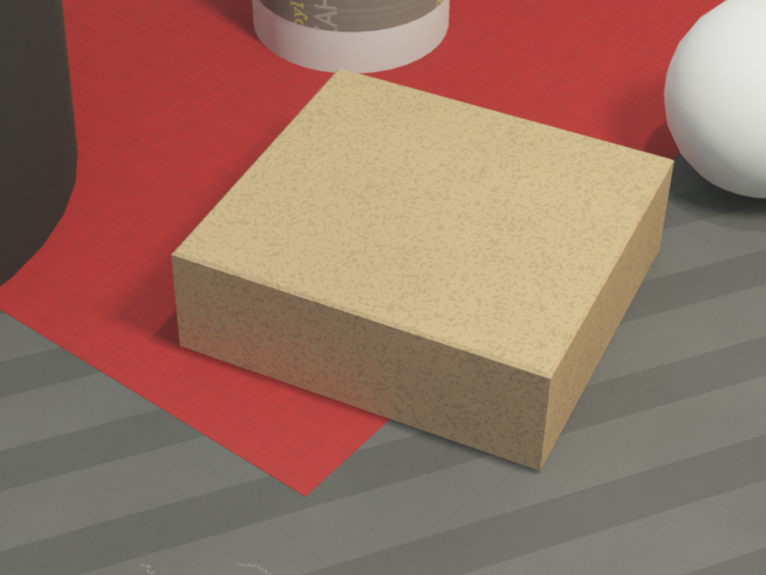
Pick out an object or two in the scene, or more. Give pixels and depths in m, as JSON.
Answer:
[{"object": "box", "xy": [426, 262], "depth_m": 0.382}]

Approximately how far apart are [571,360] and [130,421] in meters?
0.11

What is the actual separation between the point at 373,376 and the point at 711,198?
0.13 metres

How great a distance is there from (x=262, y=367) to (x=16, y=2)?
10.6cm

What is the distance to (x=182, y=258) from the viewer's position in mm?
383

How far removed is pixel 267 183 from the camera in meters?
0.40

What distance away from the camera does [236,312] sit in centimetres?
38.7

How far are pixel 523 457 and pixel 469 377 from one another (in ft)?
0.08

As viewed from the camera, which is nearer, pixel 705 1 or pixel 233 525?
pixel 233 525

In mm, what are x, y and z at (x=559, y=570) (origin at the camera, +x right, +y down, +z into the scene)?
(39, 62, 353)

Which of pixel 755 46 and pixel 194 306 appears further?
pixel 755 46

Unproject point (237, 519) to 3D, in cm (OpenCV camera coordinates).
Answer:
(-3.3, 5.2, 36.2)

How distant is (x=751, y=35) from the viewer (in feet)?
1.38

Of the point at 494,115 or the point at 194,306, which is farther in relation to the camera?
the point at 494,115

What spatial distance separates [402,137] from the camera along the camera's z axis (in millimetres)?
420

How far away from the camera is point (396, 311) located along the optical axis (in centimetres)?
36.9

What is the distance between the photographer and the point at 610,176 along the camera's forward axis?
16.09 inches

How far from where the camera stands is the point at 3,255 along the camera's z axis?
417 mm
